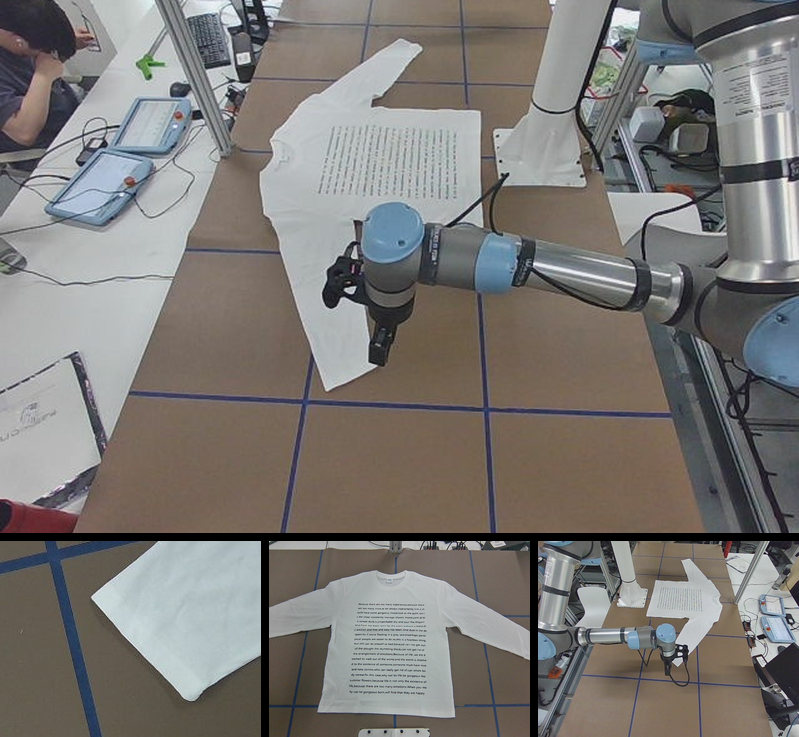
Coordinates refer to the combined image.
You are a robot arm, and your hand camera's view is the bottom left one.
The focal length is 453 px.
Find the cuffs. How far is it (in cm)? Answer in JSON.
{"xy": [154, 644], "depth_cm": 39.6}
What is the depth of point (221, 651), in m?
0.40
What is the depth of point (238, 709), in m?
0.40
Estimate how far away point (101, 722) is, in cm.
39.4
